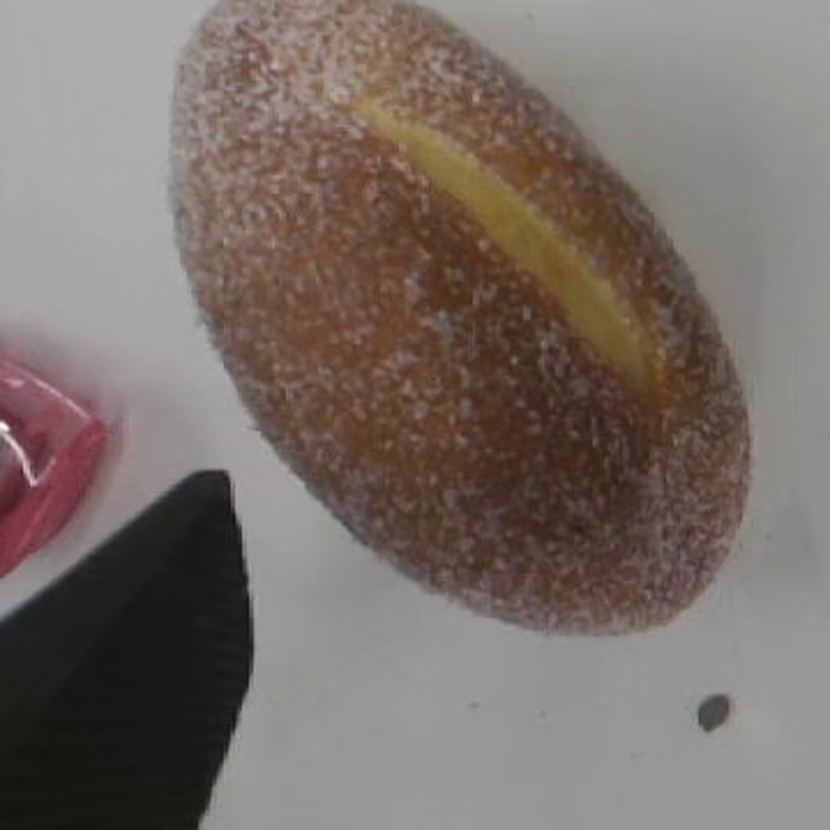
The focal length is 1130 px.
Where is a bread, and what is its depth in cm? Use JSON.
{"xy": [455, 300], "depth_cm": 14.2}
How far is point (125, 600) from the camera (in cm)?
9.0
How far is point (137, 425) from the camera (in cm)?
20.7
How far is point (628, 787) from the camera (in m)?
0.215
